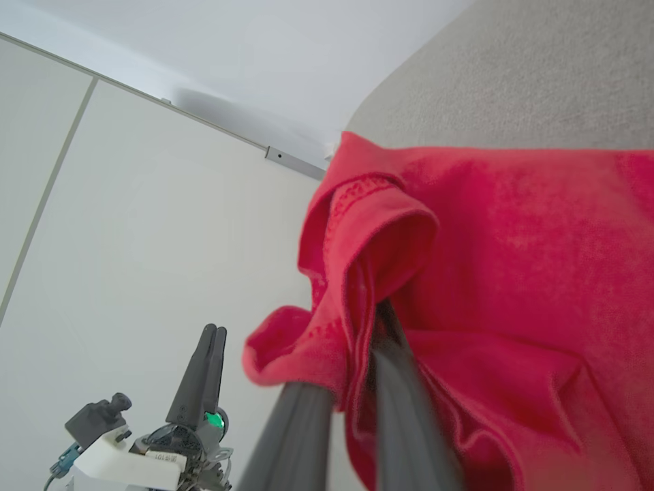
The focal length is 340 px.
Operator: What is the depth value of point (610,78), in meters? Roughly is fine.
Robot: The distance from the camera to point (610,78) is 0.16 metres.
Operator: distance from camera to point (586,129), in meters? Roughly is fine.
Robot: Point (586,129) is at a depth of 0.16 metres.
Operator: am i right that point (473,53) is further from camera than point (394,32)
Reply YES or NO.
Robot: NO
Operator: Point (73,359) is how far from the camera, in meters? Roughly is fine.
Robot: In camera coordinates, point (73,359) has a depth of 0.81 metres.
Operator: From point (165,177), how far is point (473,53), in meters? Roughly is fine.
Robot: A string stretched from point (165,177) to point (473,53) would measure 0.78 metres.
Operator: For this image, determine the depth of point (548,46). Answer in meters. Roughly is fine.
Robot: The camera sees point (548,46) at a depth of 0.21 metres.
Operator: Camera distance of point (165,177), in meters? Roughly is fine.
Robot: From where the picture was taken, point (165,177) is about 0.87 metres away.
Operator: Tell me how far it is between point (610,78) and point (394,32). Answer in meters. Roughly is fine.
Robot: Straight-line distance, point (610,78) to point (394,32): 0.68 metres.
